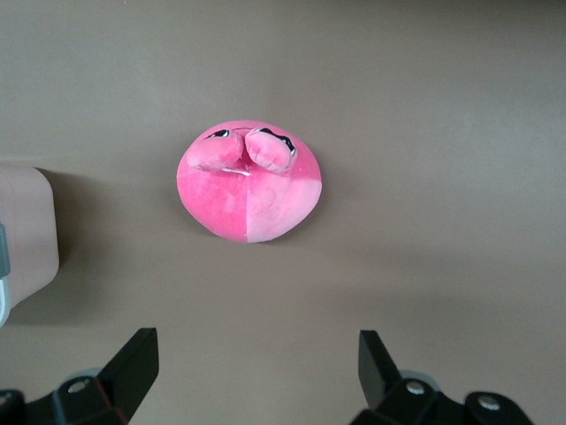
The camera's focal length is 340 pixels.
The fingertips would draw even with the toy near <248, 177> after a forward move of 225 millimetres.
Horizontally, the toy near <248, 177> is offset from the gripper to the left.
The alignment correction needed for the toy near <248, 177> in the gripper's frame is 27 millimetres to the left and 74 millimetres up.
